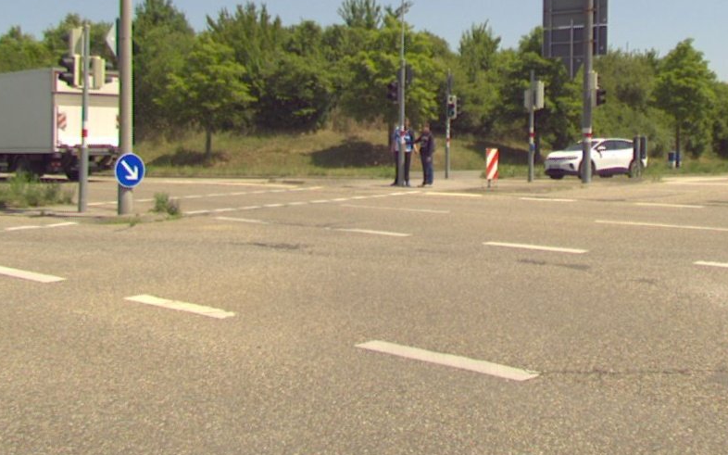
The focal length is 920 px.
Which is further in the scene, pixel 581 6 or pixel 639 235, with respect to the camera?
pixel 581 6

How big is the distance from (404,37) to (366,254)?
34.4 m

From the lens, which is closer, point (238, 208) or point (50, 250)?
point (50, 250)

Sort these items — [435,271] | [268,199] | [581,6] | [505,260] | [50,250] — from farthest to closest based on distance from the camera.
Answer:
[581,6] → [268,199] → [50,250] → [505,260] → [435,271]

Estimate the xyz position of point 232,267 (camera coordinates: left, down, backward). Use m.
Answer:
(1.44, 0.41, -10.49)

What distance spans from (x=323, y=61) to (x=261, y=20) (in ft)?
18.1

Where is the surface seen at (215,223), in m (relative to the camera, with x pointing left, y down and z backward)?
(2.53, -0.08, -16.05)

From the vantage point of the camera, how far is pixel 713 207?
1800 cm

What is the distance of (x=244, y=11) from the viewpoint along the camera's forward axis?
53.0 meters

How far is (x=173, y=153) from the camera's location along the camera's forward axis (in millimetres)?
48154

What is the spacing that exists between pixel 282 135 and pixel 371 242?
36.8 m

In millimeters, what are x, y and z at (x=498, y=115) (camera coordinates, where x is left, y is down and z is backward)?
(-8050, -6463, -54227)

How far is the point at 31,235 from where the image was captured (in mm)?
14472

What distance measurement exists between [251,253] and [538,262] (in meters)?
3.65

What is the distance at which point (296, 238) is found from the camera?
13.7 meters

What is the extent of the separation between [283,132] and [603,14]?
24.3 m

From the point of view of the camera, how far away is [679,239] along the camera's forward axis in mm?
12628

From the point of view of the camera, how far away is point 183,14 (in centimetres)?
6156

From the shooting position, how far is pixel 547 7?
29.1 metres

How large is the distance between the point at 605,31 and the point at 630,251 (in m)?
18.4

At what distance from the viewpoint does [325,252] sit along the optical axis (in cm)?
1175

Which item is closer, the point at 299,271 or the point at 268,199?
the point at 299,271

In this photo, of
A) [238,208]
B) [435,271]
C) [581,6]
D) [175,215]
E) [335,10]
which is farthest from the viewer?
[335,10]
